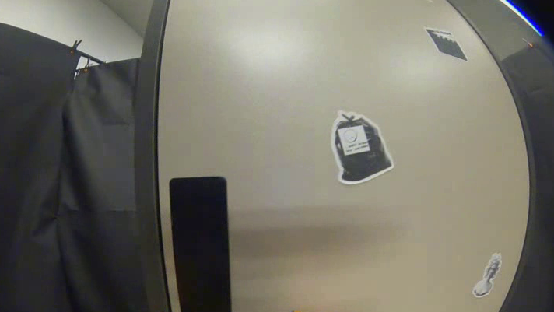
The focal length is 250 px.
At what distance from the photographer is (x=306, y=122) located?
15.7cm

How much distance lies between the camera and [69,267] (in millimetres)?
672

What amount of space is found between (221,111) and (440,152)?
15.7cm

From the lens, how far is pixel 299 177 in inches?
5.94

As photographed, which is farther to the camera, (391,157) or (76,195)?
(76,195)

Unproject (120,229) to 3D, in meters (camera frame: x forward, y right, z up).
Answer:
(0.751, -0.559, -0.283)

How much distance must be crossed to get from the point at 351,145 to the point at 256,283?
11.5 centimetres

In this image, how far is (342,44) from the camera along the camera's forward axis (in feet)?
0.56

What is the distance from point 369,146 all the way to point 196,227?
0.12m

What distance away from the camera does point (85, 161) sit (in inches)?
31.57

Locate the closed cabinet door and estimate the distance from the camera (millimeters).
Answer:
(352,230), 148 millimeters

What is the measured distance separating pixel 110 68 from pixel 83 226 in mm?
812

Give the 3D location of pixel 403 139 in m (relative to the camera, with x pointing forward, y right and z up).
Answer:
(0.161, 0.087, 0.017)

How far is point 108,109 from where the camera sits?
2.919ft

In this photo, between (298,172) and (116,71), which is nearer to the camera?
(298,172)

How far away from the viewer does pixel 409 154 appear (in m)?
0.16

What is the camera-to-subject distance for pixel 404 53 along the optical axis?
0.577 ft

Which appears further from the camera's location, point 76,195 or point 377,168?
point 76,195
